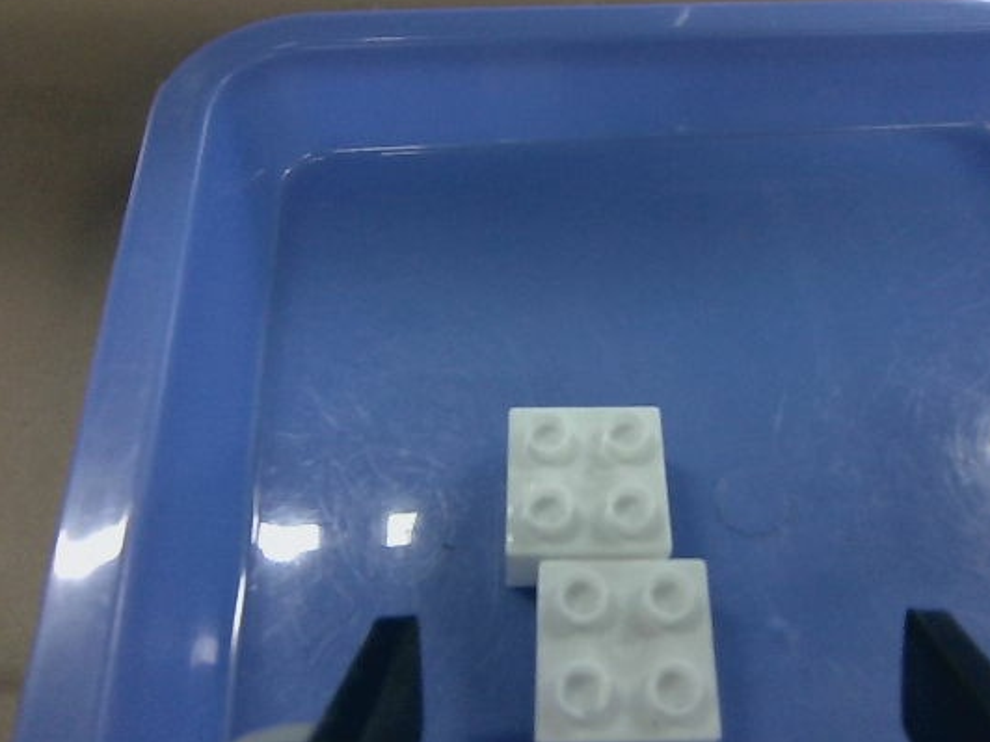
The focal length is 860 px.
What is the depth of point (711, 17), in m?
0.24
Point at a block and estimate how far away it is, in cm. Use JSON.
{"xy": [624, 635], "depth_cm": 15.7}
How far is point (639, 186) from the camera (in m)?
0.25
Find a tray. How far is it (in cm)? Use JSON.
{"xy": [864, 237], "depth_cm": 24.0}
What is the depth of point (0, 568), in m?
0.18
